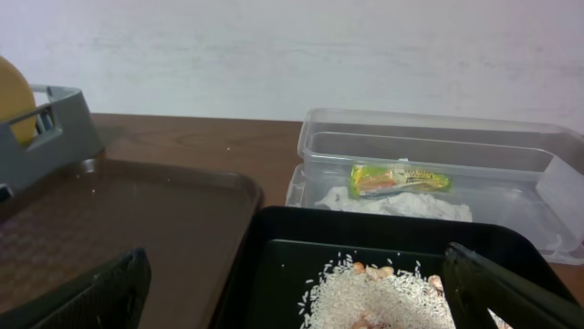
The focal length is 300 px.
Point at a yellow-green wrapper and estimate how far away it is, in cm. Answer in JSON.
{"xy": [376, 181], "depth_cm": 37.5}
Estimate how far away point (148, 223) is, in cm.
34.5
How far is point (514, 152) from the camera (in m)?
0.38
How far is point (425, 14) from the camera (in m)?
0.51
